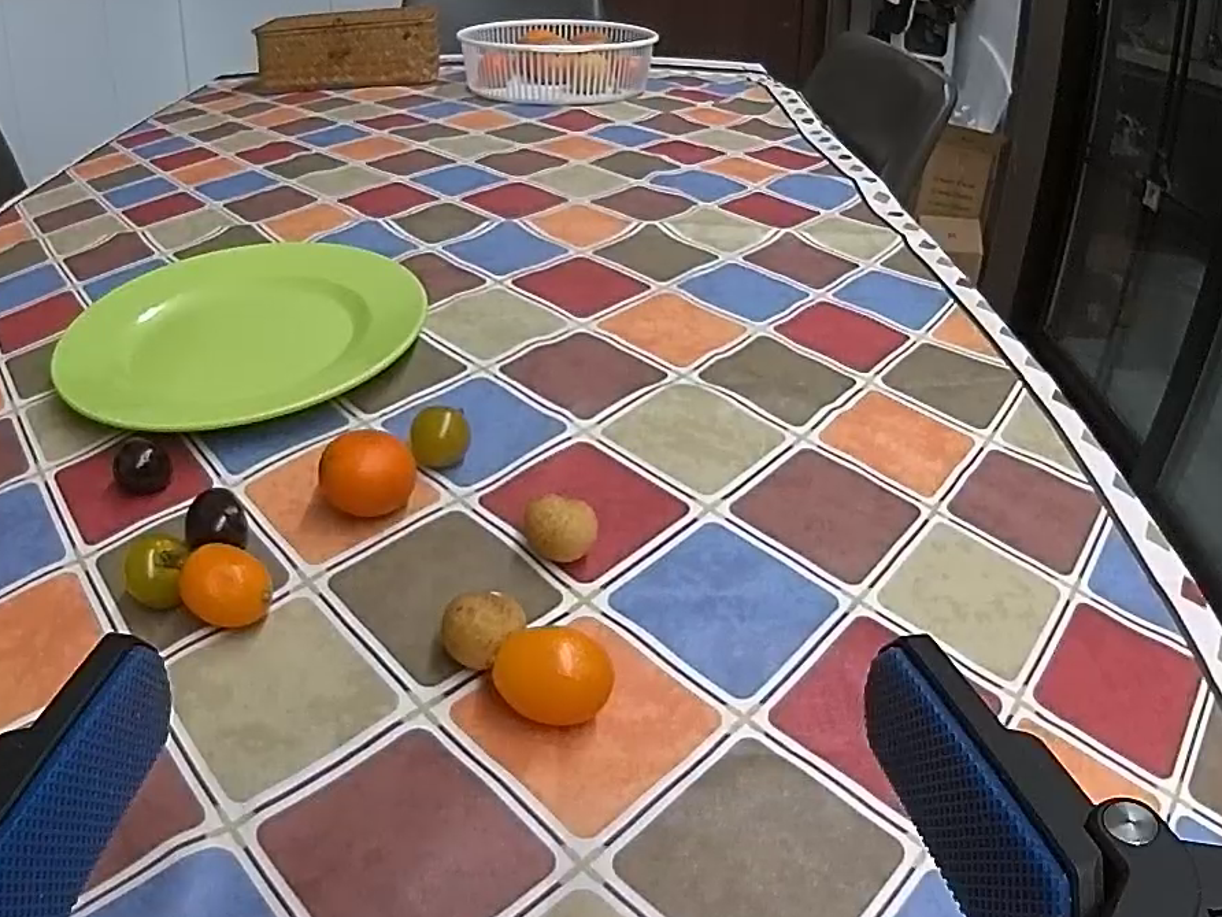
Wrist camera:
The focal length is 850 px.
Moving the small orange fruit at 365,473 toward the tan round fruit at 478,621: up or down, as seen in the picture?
down
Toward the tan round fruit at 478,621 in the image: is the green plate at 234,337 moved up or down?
down
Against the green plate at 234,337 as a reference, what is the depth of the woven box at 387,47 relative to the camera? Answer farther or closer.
farther
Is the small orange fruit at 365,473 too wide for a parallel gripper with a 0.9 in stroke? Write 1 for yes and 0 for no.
1
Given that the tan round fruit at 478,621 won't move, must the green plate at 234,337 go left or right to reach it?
right
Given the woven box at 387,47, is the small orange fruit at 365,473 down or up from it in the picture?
down
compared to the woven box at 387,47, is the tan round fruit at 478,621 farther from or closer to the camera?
closer
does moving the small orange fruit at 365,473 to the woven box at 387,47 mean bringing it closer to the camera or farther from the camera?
farther
